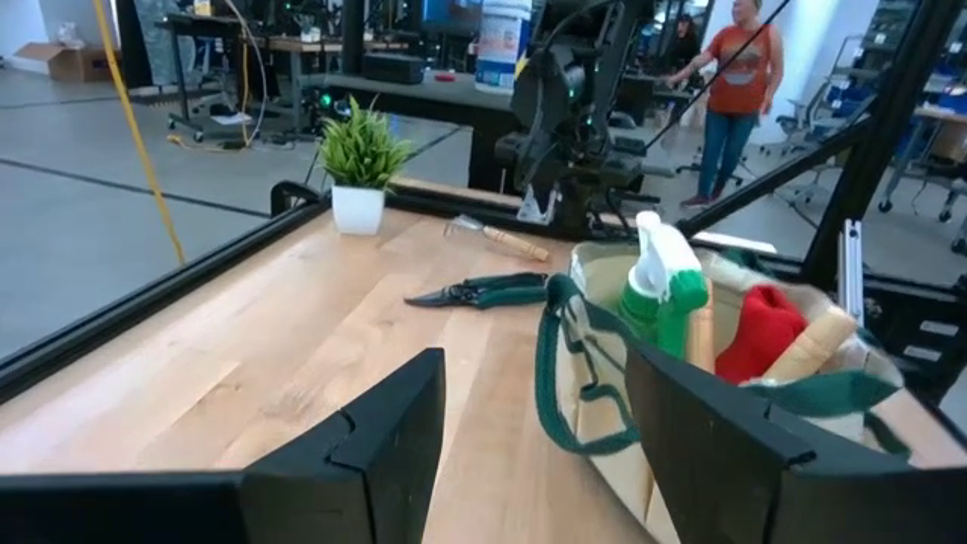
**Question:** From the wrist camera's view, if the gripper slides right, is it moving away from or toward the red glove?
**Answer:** Toward.

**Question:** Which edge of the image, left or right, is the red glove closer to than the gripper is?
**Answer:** Right.

